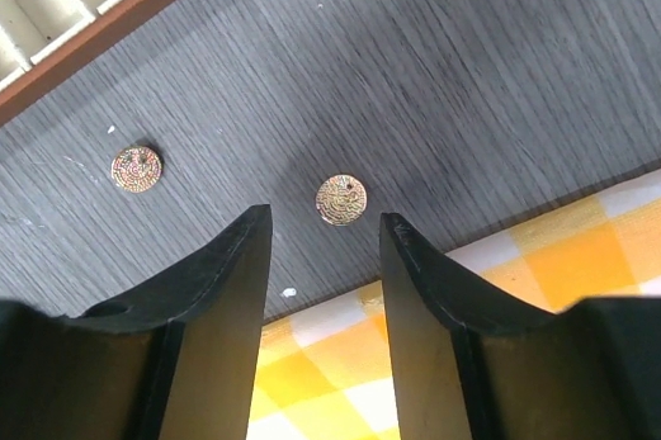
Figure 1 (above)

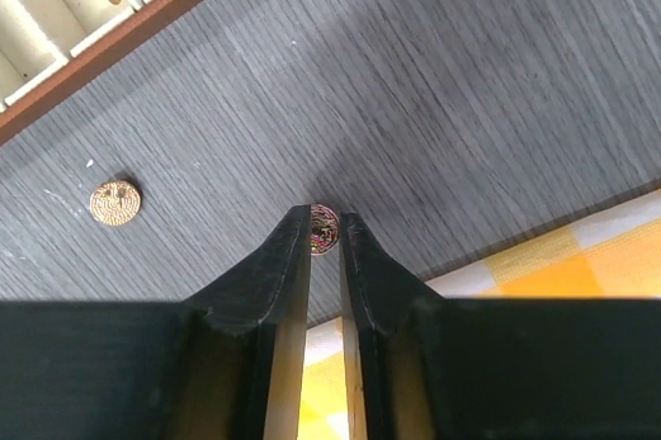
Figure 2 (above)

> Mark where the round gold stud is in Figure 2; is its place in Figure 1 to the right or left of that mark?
right
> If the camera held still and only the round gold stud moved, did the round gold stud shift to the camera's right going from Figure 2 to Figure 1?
yes
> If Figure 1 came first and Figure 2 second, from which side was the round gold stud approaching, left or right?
right
